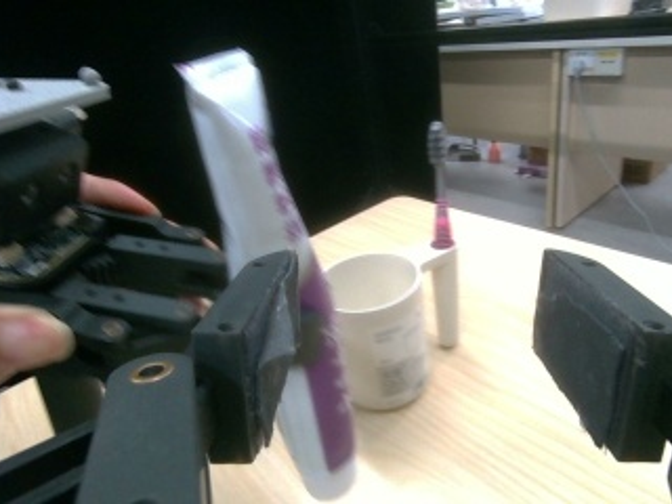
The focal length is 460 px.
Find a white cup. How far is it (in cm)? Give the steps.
Pixel: (372, 278)
Opposite edges: (390, 255), (397, 406)
Size in pixels = √((397 - 390)² + (406 - 255)²) = 151 px
True size ≈ 11.1 cm
Depth = focal length · true size / size in pixels = 460 · 11.1 / 151 = 33.8 cm
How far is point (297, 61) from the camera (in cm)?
100.8
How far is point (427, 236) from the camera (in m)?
0.57
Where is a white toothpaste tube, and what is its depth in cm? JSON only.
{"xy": [265, 229], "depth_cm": 14.7}
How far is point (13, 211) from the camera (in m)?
0.15
